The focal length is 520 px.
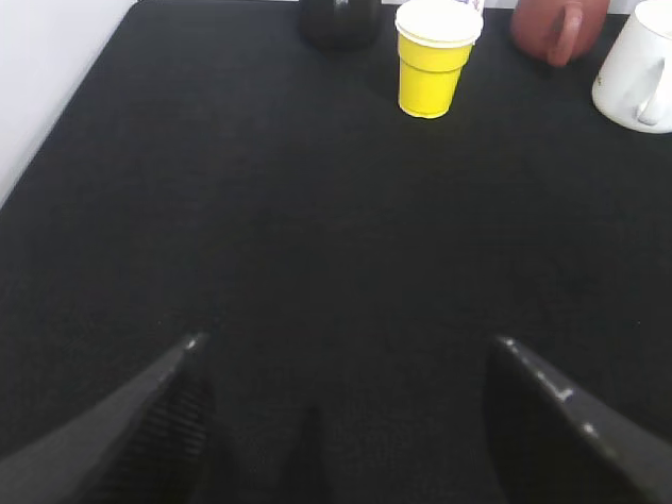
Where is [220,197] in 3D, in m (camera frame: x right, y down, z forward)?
(-0.088, -0.042, 0.396)

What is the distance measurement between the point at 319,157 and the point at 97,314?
20.4 centimetres

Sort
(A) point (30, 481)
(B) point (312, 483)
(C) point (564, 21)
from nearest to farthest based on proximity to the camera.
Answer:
(A) point (30, 481)
(B) point (312, 483)
(C) point (564, 21)

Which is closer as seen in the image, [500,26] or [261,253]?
[261,253]

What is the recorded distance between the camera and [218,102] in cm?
47.4

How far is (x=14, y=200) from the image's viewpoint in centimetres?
38.9

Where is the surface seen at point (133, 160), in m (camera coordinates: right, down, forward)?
(-0.163, -0.074, 0.420)

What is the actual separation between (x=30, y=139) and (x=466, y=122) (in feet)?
1.25

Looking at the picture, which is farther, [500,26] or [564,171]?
[500,26]

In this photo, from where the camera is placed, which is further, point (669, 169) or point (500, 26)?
point (500, 26)

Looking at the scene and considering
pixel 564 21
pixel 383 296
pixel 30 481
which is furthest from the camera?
pixel 564 21

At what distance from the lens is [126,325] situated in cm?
32.2

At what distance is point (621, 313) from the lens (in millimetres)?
337

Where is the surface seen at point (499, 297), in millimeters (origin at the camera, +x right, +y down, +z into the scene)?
(106, 29, 342)

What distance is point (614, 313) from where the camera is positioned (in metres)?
0.34

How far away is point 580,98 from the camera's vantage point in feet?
1.61

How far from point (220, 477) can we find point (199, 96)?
0.34 metres

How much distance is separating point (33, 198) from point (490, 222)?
0.34m

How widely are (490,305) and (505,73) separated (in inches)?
11.23

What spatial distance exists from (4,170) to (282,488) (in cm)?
35.2

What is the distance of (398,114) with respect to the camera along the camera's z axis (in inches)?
18.49

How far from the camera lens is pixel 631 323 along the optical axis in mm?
331

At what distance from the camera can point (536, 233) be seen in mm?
379
